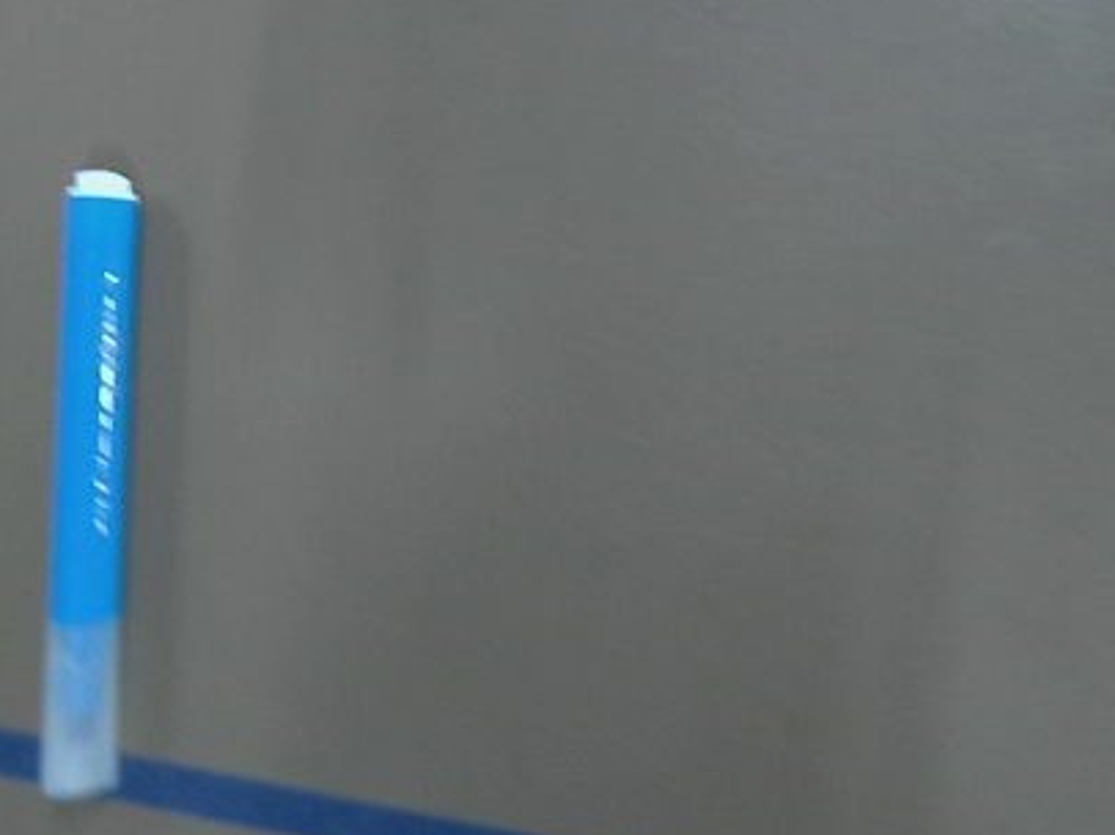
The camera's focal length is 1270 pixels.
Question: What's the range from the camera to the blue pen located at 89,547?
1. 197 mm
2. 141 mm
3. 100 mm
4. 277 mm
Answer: 4. 277 mm

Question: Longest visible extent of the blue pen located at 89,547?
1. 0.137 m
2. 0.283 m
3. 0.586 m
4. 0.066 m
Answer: 1. 0.137 m

